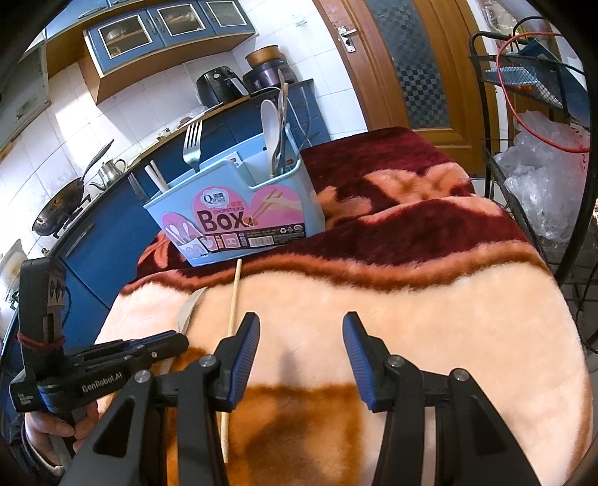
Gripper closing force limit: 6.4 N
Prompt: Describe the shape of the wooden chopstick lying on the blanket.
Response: Long, thin and straight

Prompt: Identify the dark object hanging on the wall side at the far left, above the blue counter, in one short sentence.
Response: It is a frying pan.

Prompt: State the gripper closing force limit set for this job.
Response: 6.4 N

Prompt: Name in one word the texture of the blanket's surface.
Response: Fuzzy

Prompt: Where along the depth axis is the blanket seen at x=411, y=299, counting from the camera?
Response: 13.6 centimetres or so.

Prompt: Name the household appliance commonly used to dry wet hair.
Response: A hair dryer

